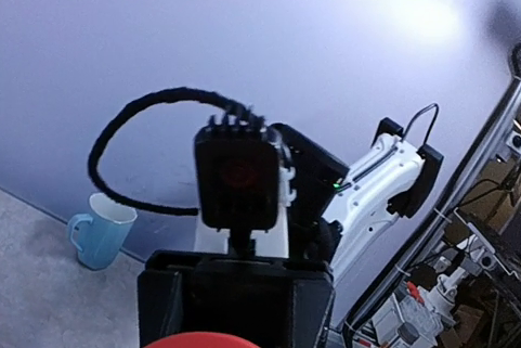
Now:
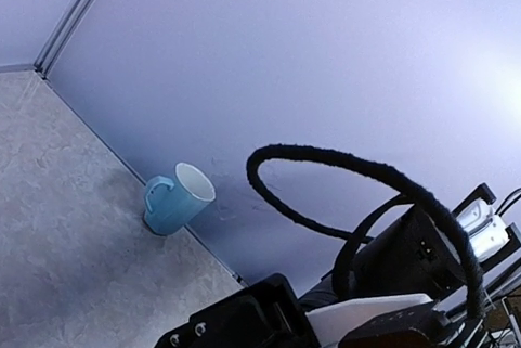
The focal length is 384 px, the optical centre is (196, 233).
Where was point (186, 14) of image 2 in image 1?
[56, 48]
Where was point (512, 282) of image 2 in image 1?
[458, 191]
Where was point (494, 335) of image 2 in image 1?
[460, 246]
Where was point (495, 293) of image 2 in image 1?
[446, 207]
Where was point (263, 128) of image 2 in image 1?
[163, 132]
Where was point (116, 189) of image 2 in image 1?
[43, 240]
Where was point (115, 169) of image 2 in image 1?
[37, 221]
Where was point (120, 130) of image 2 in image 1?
[32, 181]
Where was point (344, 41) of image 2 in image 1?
[213, 21]
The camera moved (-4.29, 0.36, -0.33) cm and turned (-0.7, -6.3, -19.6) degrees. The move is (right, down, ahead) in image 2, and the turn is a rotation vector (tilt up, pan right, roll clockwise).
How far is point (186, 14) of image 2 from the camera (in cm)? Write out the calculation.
Same point in image 1: (56, 48)
Lens distortion: too large to triangulate
Depth by eye: about 64.5 cm
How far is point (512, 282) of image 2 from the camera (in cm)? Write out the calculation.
Same point in image 1: (458, 191)
Lens distortion: too large to triangulate
Depth by eye: about 57.5 cm
